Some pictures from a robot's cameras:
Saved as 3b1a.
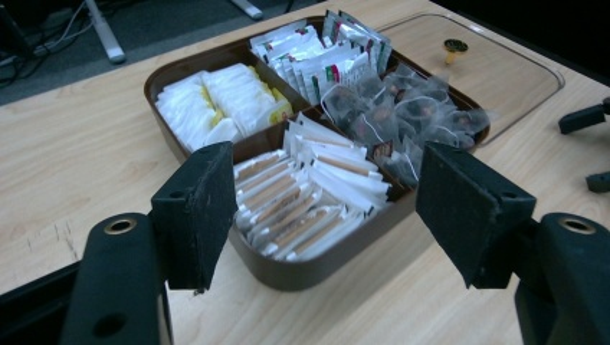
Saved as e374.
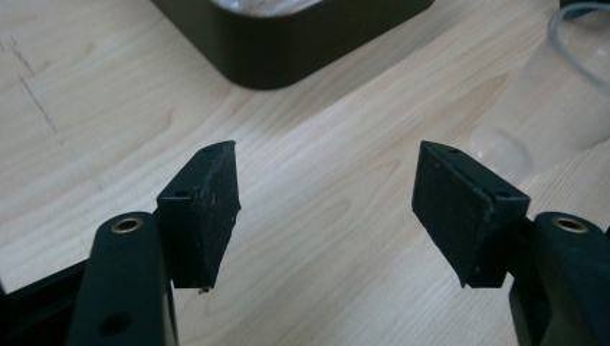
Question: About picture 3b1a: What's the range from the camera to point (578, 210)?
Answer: 12 in

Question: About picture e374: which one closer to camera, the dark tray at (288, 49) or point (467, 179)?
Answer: point (467, 179)

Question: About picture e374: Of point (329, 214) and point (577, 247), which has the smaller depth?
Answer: point (577, 247)

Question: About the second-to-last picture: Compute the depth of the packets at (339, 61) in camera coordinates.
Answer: 13 in

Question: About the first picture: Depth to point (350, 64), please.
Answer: 13 in

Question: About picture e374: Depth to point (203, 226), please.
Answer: 3 in

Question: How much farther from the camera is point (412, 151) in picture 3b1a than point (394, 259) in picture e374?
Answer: 3 in

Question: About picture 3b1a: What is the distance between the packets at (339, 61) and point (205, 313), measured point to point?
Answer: 11 in

